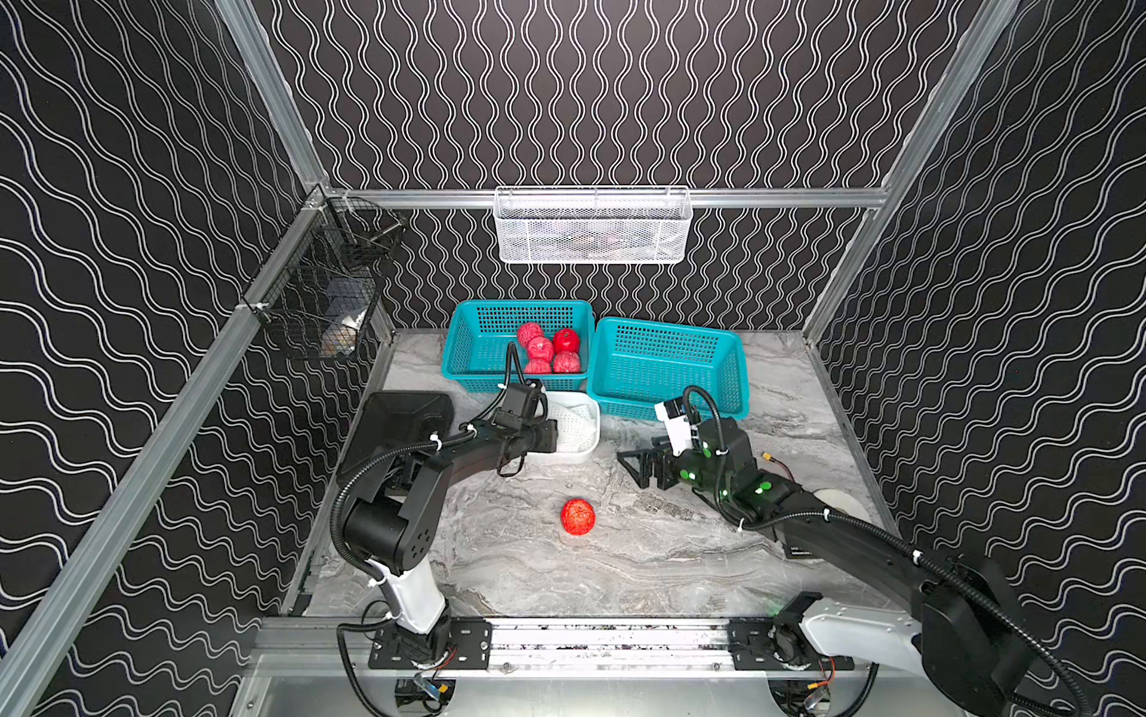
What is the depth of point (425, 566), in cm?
58.1
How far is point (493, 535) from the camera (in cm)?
88.1
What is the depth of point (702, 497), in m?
0.71
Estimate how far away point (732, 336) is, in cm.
108.9
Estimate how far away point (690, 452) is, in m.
0.73
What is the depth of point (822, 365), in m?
1.22
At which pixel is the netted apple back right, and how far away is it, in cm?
(527, 332), 113.7 cm
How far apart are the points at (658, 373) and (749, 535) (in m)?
0.44
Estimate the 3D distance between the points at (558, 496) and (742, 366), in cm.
50.8
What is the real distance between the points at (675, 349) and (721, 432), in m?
0.55
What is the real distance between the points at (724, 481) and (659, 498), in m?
0.32
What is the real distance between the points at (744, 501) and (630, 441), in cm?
41.5
